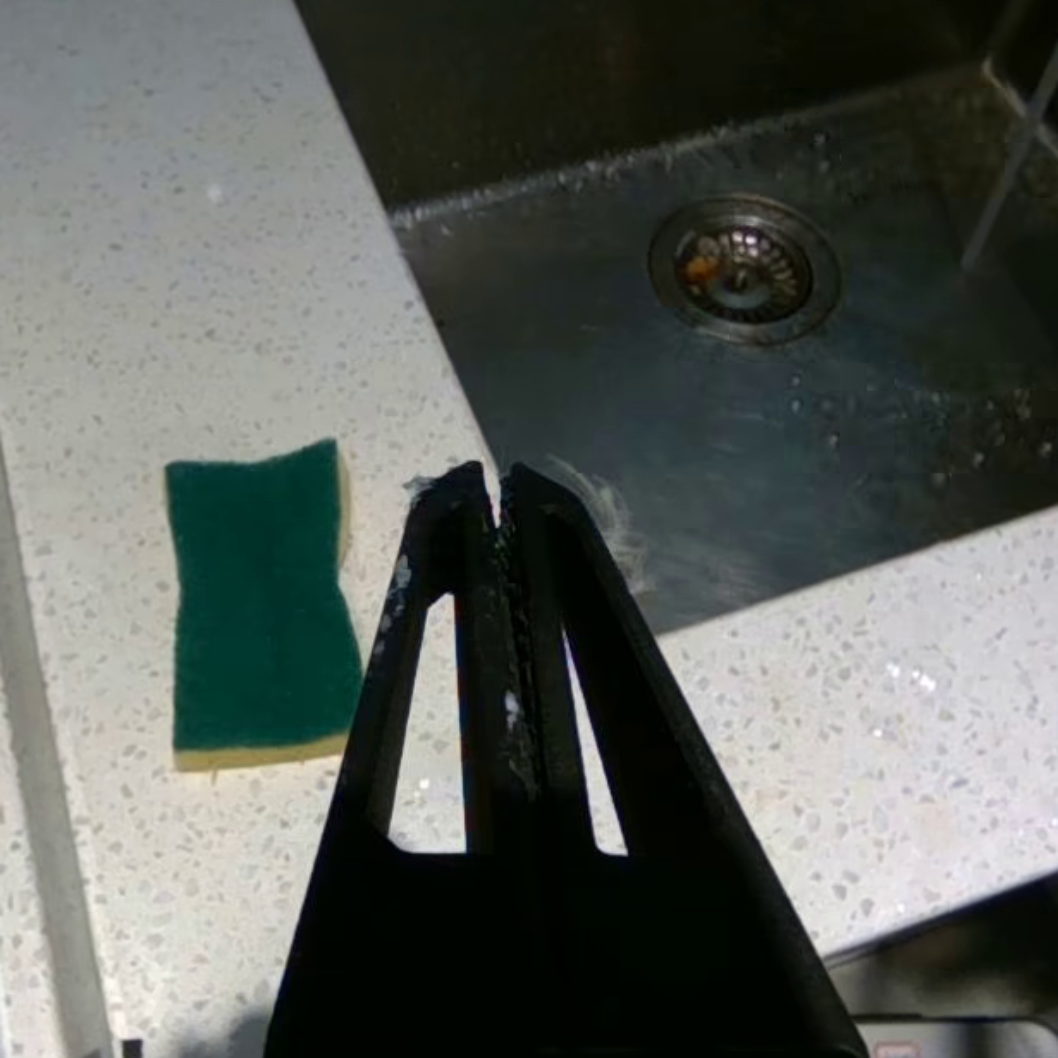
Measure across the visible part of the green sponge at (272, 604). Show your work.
True size ≈ 5.0 cm
Edge pixels: (180, 613), (341, 598)
Size in the image = √((341 - 180)² + (613 - 598)²) = 162 px
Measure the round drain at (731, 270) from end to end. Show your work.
True size ≈ 12.0 cm
Edge pixels: (651, 270), (838, 270)
Size in the image = 838 - 651 = 187 px
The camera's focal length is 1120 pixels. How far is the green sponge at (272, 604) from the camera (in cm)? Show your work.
Distance from the camera = focal length · true size / size in the image = 1120 · 5.0 / 162 = 34.6 cm
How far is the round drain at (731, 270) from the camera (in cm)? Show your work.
Distance from the camera = focal length · true size / size in the image = 1120 · 12.0 / 187 = 71.9 cm
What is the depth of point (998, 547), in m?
0.356
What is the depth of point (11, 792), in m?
0.277
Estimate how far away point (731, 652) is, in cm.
33.9
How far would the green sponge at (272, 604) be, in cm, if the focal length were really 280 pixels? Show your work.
Distance from the camera = focal length · true size / size in the image = 280 · 5.0 / 162 = 8.6 cm
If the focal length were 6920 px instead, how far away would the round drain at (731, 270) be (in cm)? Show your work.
Distance from the camera = focal length · true size / size in the image = 6920 · 12.0 / 187 = 444.1 cm
